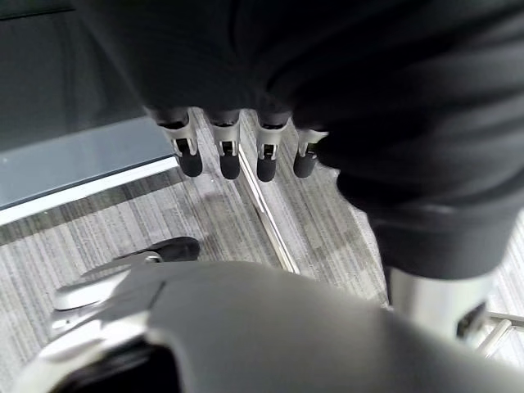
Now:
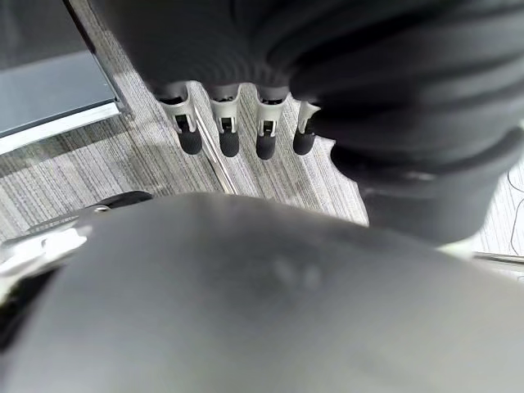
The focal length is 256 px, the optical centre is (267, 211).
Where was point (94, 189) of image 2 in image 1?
[147, 234]
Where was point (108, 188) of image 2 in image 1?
[159, 233]
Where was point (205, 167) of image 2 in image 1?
[251, 215]
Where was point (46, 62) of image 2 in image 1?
[120, 123]
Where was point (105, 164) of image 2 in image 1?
[159, 211]
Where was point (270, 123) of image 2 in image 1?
moved
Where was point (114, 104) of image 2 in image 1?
[173, 158]
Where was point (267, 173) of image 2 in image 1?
[313, 221]
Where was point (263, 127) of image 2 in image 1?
moved
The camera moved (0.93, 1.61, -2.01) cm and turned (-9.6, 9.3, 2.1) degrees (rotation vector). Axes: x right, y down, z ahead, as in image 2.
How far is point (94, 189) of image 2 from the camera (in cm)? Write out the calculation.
Match in image 1: (147, 234)
Lens distortion: small
Corrected for the turn = (147, 234) rotated by (9.6, -9.3, -2.1) degrees = (92, 197)
Parallax in y = 197 - 189 = 8 px, too small to triangulate
Depth: about 52.0 cm
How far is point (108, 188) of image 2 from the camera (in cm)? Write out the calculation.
Match in image 1: (159, 233)
Lens distortion: small
Corrected for the turn = (159, 233) rotated by (9.6, -9.3, -2.1) degrees = (106, 195)
Parallax in y = 195 - 188 = 7 px, too small to triangulate
Depth: about 53.0 cm
